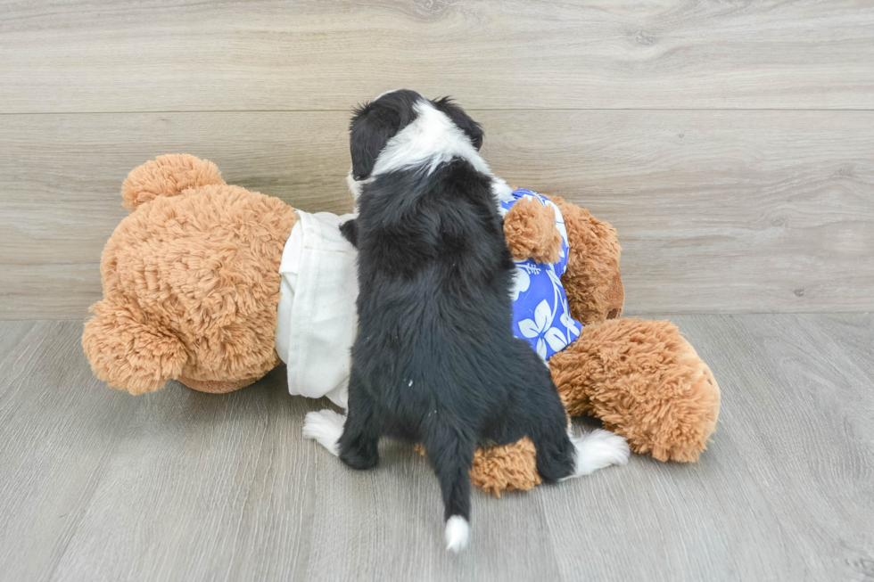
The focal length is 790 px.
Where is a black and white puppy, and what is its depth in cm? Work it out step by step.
Pixel: (440, 310)
Edge pixels: (393, 93), (465, 545)
Size in the image = √((465 - 393)² + (545 - 93)²) = 458 px
Actual size ≈ 31.0 cm
Depth = focal length × actual size / size in the image = 790 × 31.0 / 458 = 53.5 cm
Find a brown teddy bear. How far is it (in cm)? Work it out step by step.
Pixel: (300, 310)
Edge pixels: (104, 266), (715, 386)
Size in the image = √((715 - 104)² + (386 - 266)²) = 623 px
Actual size ≈ 46.0 cm
Depth = focal length × actual size / size in the image = 790 × 46.0 / 623 = 58.3 cm
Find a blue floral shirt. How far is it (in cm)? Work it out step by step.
Pixel: (541, 294)
Edge pixels: (531, 191), (548, 358)
Size in the image = √((548 - 531)² + (358 - 191)²) = 168 px
Actual size ≈ 12.6 cm
Depth = focal length × actual size / size in the image = 790 × 12.6 / 168 = 59.2 cm
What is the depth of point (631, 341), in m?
0.600
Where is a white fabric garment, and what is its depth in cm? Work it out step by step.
Pixel: (317, 307)
Edge pixels: (317, 212), (317, 397)
Size in the image = 397 - 212 = 185 px
Actual size ≈ 13.9 cm
Depth = focal length × actual size / size in the image = 790 × 13.9 / 185 = 59.4 cm
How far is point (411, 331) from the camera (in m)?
0.514
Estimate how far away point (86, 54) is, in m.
0.644
